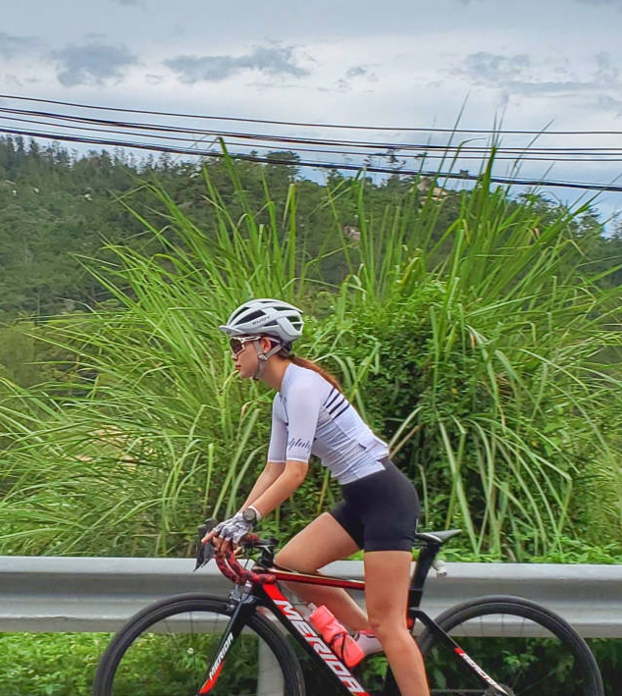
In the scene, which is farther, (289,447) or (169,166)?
(169,166)

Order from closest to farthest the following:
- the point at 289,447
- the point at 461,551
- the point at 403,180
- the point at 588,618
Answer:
the point at 289,447 → the point at 588,618 → the point at 461,551 → the point at 403,180

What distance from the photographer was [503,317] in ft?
27.0

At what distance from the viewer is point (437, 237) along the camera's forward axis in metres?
8.77

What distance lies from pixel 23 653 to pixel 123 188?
3.81 meters

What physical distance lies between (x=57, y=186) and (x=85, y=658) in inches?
1055

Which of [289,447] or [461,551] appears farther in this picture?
[461,551]

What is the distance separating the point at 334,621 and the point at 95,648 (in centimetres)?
257

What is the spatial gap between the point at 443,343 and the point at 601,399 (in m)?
1.03

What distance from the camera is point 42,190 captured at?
140 ft

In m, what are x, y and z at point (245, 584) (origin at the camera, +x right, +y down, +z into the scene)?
(-0.23, 0.83, 5.02)

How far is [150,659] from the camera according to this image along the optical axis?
5.59 metres

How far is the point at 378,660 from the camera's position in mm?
5350

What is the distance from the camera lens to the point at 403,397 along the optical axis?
803 cm

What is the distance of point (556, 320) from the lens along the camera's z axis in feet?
27.9

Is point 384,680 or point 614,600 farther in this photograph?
point 614,600

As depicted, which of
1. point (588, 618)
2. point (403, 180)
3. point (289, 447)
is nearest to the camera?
point (289, 447)

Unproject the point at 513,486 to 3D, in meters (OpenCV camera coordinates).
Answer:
(1.10, 0.75, 7.74)

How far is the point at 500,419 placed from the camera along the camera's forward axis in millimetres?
7799

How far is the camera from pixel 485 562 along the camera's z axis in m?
6.78

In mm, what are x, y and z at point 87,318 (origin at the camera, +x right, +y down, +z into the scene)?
(-1430, -188, 9209)

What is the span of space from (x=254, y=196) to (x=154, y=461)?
6.32 ft

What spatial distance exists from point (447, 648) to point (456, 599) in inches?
43.7
